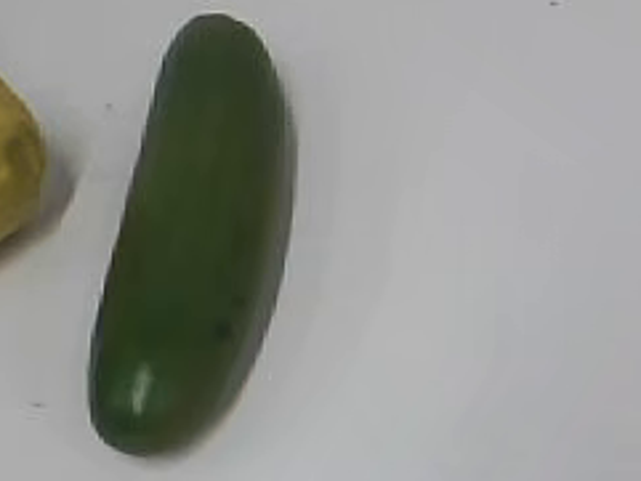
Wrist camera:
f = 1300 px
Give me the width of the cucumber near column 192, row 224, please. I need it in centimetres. About 5.3 centimetres
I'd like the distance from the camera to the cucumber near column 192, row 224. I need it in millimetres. About 402 millimetres
